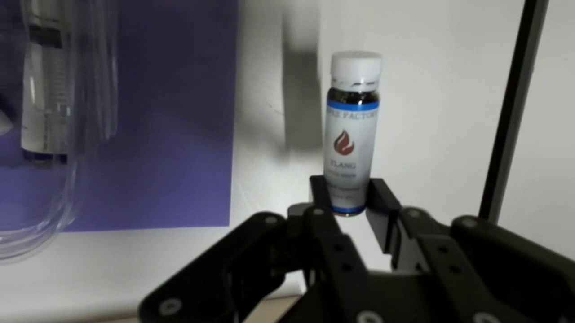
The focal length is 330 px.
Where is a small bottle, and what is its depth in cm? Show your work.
Pixel: (356, 65)
Edge pixels: (325, 131), (374, 135)
Size in pixels = sqrt((374 - 325)**2 + (135 - 131)**2) = 49 px
Real size ~ 2.2 cm
Distance = focal length * real size / size in pixels = 330 * 2.2 / 49 = 14.8 cm
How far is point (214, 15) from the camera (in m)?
0.18
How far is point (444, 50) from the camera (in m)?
0.22
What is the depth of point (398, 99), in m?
0.22
